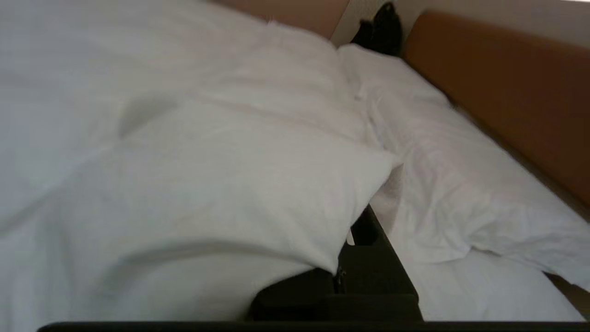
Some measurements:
Q1. Which one is more in the foreground, the reddish-brown headboard at pixel x=511, y=87 or the black bag at pixel x=380, y=27? Use a full sentence.
A1. Of the black bag at pixel x=380, y=27 and the reddish-brown headboard at pixel x=511, y=87, the one nearer the lens is the reddish-brown headboard.

Q2. As seen in the photo, which lies farther from the camera: point x=546, y=251 or point x=576, y=175? Use a full sentence.
A2. Of the pair point x=546, y=251 and point x=576, y=175, the one farther out is point x=576, y=175.

Q3. At what distance from the camera does point x=411, y=60 appear? (in cm) Tell me briefly.
A3. In camera coordinates, point x=411, y=60 has a depth of 165.5 centimeters.

Q4. The black bag at pixel x=380, y=27 is how far from point x=546, y=251? (in cm) Use a full sentence.
A4. The distance separating point x=546, y=251 and the black bag at pixel x=380, y=27 is roughly 169.4 centimeters.

Q5. How far off is point x=572, y=20 from whoever took this picture? (in cm) Use a full sentence.
A5. The distance from the camera to point x=572, y=20 comes out to 85.6 centimeters.

Q6. Can you tell how far point x=530, y=137 is from the camera? (in cm) Tell me briefly.
A6. Point x=530, y=137 lies at roughly 82.1 centimeters from the camera.

